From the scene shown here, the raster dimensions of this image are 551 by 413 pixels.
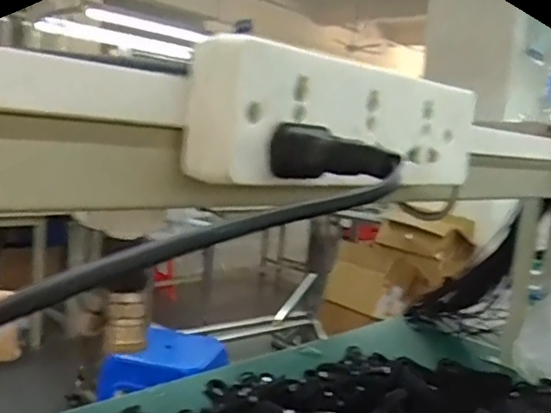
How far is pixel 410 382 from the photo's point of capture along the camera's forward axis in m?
0.812

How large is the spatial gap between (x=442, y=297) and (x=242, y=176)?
1.496 metres

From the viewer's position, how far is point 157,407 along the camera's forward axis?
0.975 metres

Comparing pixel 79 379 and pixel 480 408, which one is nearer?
pixel 480 408

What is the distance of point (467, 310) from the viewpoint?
1.600 meters

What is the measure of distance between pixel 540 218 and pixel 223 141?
1.345 meters

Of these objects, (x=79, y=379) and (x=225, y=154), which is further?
(x=79, y=379)

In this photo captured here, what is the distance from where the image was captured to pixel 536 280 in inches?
55.41

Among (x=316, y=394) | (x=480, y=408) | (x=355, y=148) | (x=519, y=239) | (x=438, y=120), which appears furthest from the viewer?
(x=519, y=239)

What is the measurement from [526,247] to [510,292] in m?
0.119

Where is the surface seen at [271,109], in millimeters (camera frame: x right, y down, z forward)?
(-1, -35, 210)

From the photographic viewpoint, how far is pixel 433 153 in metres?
0.292

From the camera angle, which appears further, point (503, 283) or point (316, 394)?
point (503, 283)

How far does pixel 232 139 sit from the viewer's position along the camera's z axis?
0.200m

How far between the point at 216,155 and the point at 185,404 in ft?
2.777

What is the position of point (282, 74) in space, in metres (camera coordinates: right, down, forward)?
(0.003, -0.047, 0.208)

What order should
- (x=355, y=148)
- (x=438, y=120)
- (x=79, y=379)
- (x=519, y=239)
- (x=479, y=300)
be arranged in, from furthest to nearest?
(x=79, y=379), (x=479, y=300), (x=519, y=239), (x=438, y=120), (x=355, y=148)

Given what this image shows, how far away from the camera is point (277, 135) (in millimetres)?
212

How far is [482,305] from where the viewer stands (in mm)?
1555

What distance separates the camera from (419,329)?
1522mm

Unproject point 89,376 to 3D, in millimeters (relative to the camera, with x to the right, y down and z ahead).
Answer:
(-868, 792, 2728)

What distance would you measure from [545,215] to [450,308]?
371 millimetres

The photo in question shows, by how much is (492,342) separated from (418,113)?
1336mm
